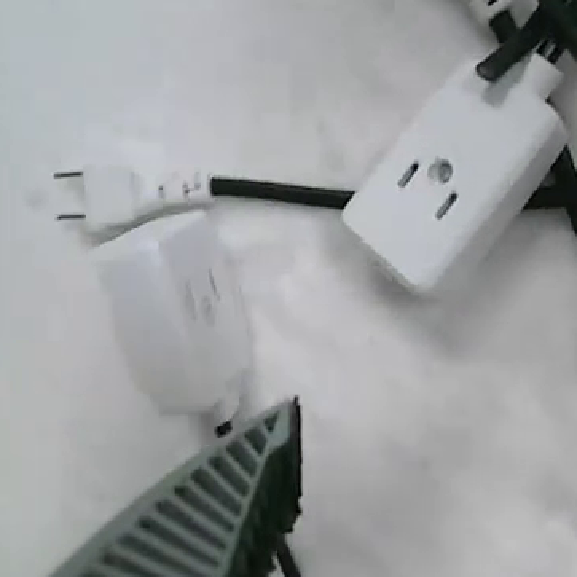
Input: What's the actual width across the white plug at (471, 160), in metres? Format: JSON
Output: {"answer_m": 0.029}
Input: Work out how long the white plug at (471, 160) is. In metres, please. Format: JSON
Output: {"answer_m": 0.052}
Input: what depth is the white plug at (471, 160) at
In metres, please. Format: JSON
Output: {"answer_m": 0.147}
